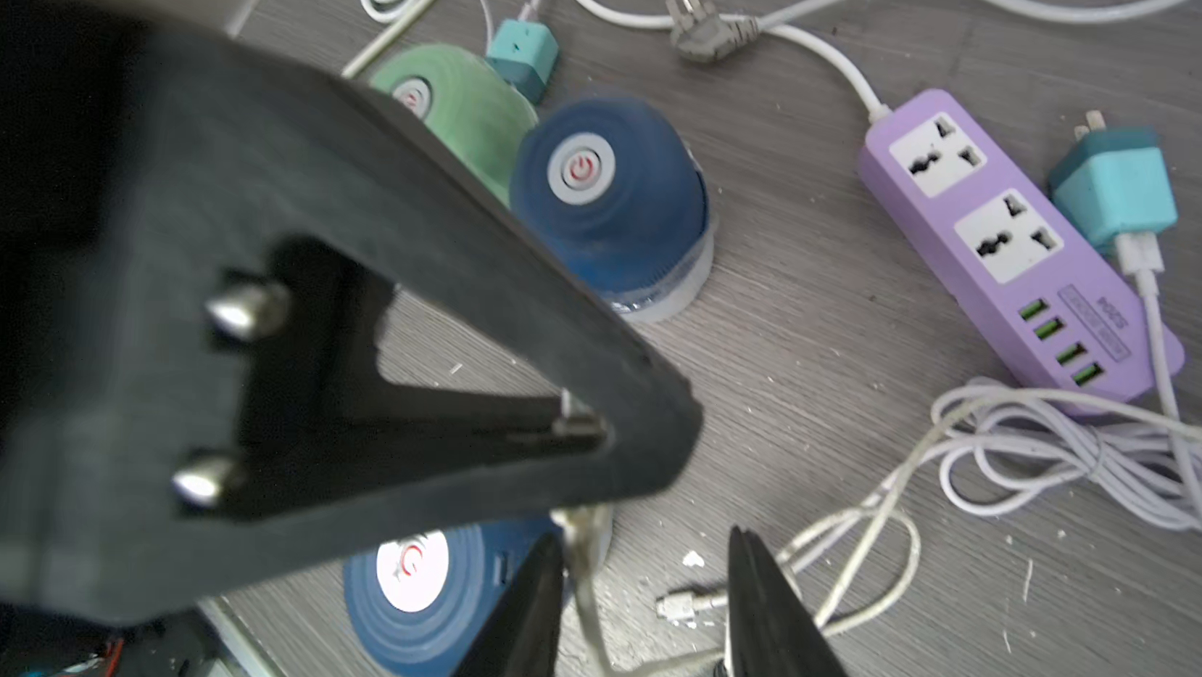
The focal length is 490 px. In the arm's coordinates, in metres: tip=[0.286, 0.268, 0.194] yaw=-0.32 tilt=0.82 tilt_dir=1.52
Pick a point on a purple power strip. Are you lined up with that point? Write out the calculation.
Purple power strip: at (1000, 244)
Spot straight below the gripper: (751, 488)
Offset right in the picture ≈ 0.125 m
Offset up in the picture ≈ 0.105 m
Picture right, in the arm's axes = (cos(yaw), sin(yaw)) = (cos(-0.32), sin(-0.32)) = (0.949, -0.315)
Picture up, in the arm's axes = (-sin(yaw), cos(yaw)) = (0.315, 0.949)
Move = offset right × picture right + offset up × picture up = 0.125 × (0.949, -0.315) + 0.105 × (0.315, 0.949) = (0.152, 0.060) m
New position = tip + move = (0.286, 0.268) + (0.152, 0.060) = (0.438, 0.328) m
Length of the move = √(0.152² + 0.060²) = 0.163 m
Lined up (within 0.02 m)? 0.163 ≥ 0.02, so no
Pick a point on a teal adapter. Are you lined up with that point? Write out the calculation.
Teal adapter: at (1112, 189)
Spot straight below the gripper: (751, 488)
Offset right in the picture ≈ 0.167 m
Offset up in the picture ≈ 0.120 m
Picture right, in the arm's axes = (cos(yaw), sin(yaw)) = (cos(-0.32), sin(-0.32)) = (0.949, -0.315)
Picture up, in the arm's axes = (-sin(yaw), cos(yaw)) = (0.315, 0.949)
Move = offset right × picture right + offset up × picture up = 0.167 × (0.949, -0.315) + 0.120 × (0.315, 0.949) = (0.196, 0.061) m
New position = tip + move = (0.286, 0.268) + (0.196, 0.061) = (0.482, 0.329) m
Length of the move = √(0.196² + 0.061²) = 0.205 m
Lined up (within 0.02 m)? 0.205 ≥ 0.02, so no
